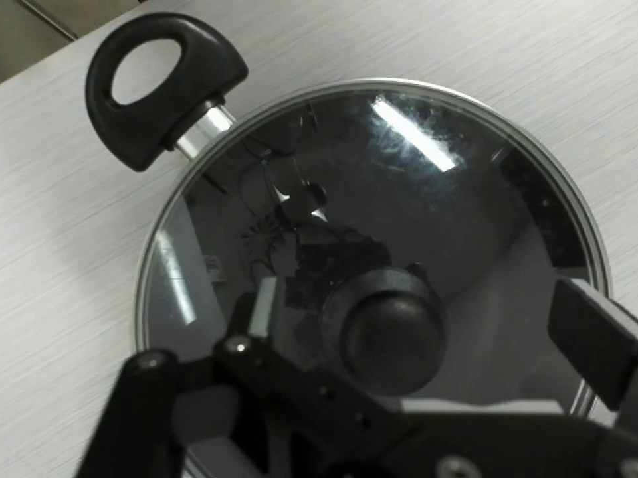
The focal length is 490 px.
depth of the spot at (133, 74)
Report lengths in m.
0.350 m

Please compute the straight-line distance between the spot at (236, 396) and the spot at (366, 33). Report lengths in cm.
30.7 cm

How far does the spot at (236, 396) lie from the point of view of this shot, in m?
0.110 m

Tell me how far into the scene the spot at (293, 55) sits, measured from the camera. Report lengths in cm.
35.1 cm

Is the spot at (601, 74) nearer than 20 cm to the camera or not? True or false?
False

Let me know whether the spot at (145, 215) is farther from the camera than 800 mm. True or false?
False

